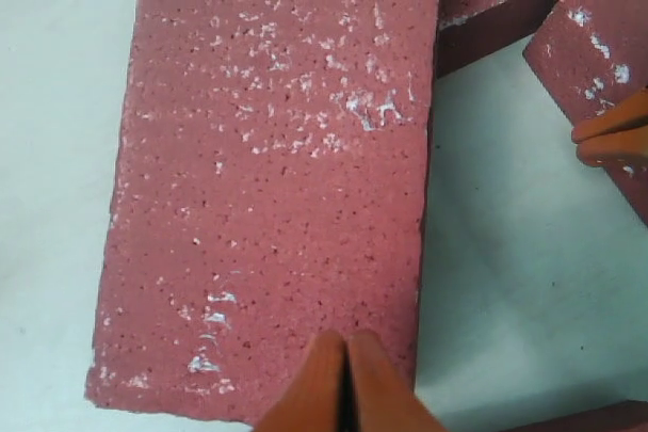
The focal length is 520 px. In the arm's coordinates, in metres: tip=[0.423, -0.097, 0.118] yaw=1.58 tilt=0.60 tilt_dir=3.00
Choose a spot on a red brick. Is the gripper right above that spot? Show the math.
Red brick: pixel (476, 27)
Spot straight below the gripper: (315, 363)
Error right in the picture ≈ 0.072 m
Error up in the picture ≈ 0.154 m
Picture right, in the arm's axes = (cos(yaw), sin(yaw)) = (cos(1.58), sin(1.58)) = (-0.009, 1.000)
Picture up, in the arm's axes = (-sin(yaw), cos(yaw)) = (-1.000, -0.009)
Move = error right × picture right + error up × picture up = 0.072 × (-0.009, 1.000) + 0.154 × (-1.000, -0.009) = (-0.155, 0.071) m
New position = tip + move = (0.423, -0.097) + (-0.155, 0.071) = (0.268, -0.026) m
Distance to move = √((-0.155)² + 0.071²) = 0.170 m
Lined up (within 0.02 m)? 0.170 ≥ 0.02, so no
